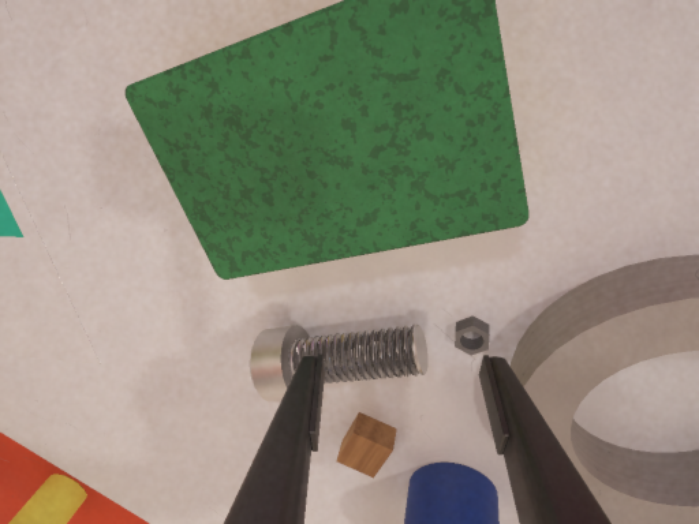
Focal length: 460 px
Question: I'd like the distance from the camera to the sponge at (340, 135).
Answer: Close to 128 mm.

Question: Compute the depth difference, the block at (366, 445) minus the bolt at (339, 356).
Answer: Around 36 mm deeper.

Question: The nut at (471, 343) — depth?
Answer: Looks like 183 mm.

Question: What's the camera depth reading for the spot at pixel (515, 0)?
Answer: That's 126 mm.

Question: Where along the depth axis is the spot at pixel (247, 175), counting from the camera?
Answer: The depth is 140 mm.

